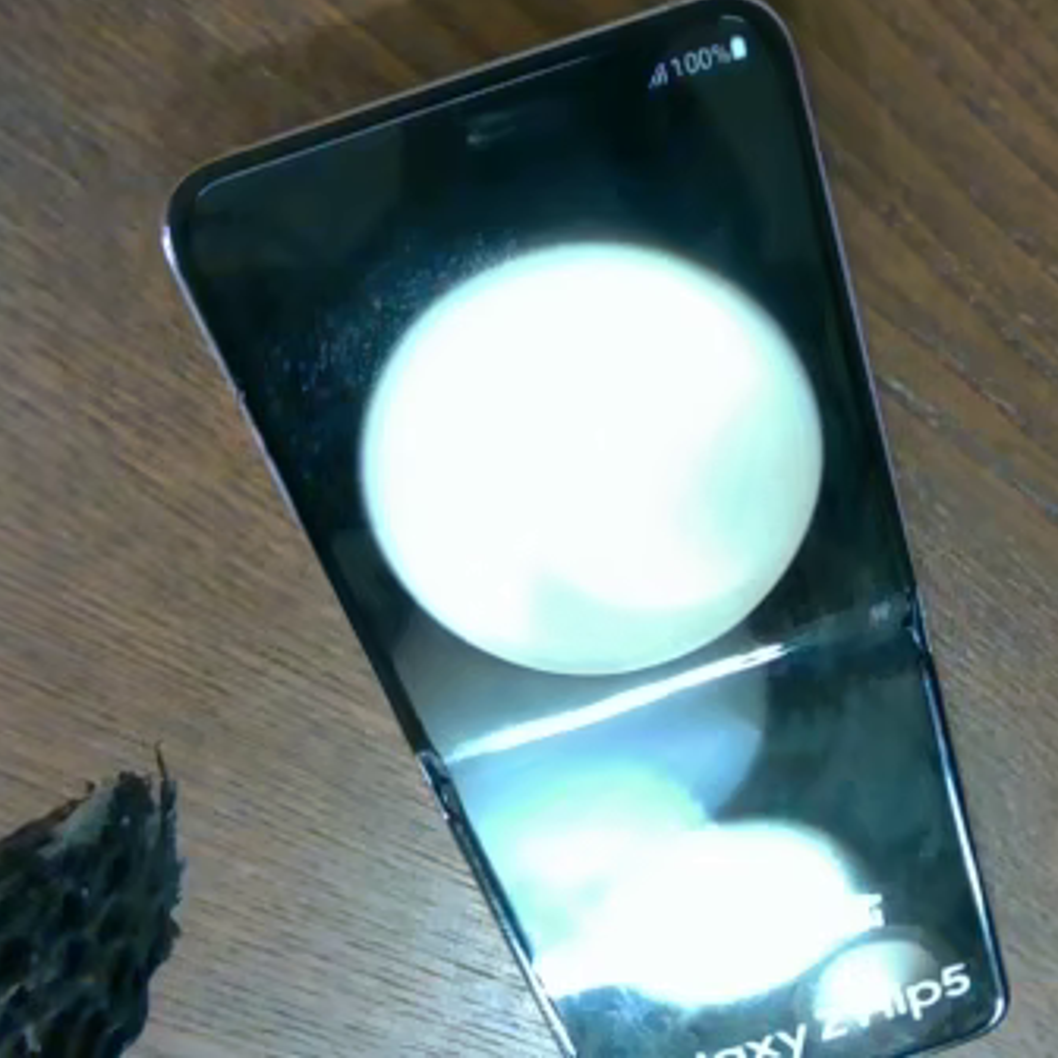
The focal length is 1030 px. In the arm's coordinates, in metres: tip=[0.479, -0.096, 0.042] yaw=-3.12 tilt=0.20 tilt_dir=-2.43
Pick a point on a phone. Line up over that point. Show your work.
Phone: at (517, 281)
Where the gripper would land: (612, 644)
Error right in the picture: about -0.011 m
Error up in the picture: about 0.047 m
Picture right, in the arm's axes = (cos(yaw), sin(yaw)) = (cos(-3.12), sin(-3.12)) = (-1.000, -0.022)
Picture up, in the arm's axes = (-sin(yaw), cos(yaw)) = (0.022, -1.000)
Move = error right * picture right + error up * picture up = -0.011 * (-1.000, -0.022) + 0.047 * (0.022, -1.000) = (0.012, -0.047) m
New position = tip + move = (0.479, -0.096) + (0.012, -0.047) = (0.491, -0.143) m
Length of the move = sqrt(0.012^2 + (-0.047)^2) = 0.049 m
Lined up already (within 0.02 m)? 0.049 >= 0.02, so no
